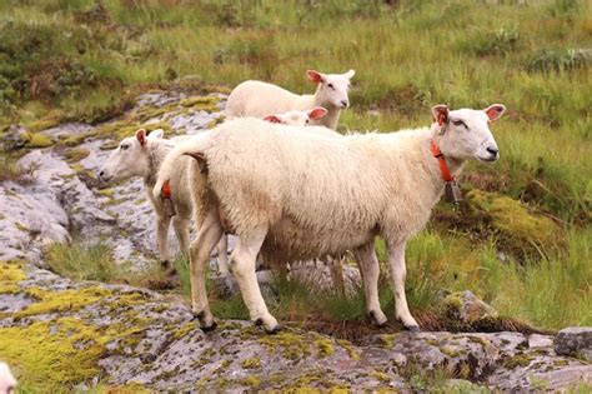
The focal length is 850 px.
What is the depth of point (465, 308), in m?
5.637
